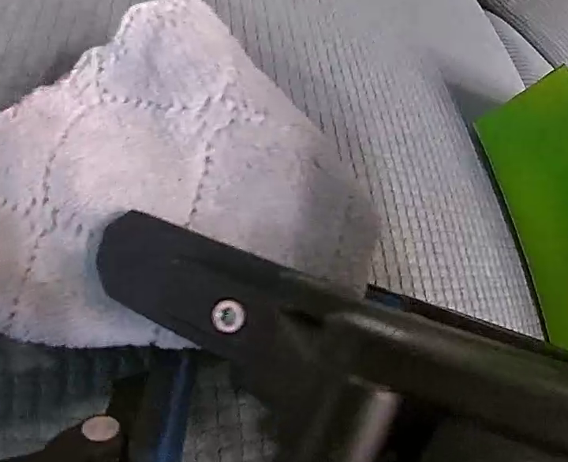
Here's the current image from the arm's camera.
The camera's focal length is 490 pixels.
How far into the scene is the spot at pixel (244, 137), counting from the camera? 0.098 m
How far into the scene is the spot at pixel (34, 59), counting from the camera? 0.135 m
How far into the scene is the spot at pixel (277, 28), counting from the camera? 0.213 m
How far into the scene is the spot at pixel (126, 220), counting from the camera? 0.084 m
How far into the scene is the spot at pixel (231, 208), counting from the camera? 0.098 m
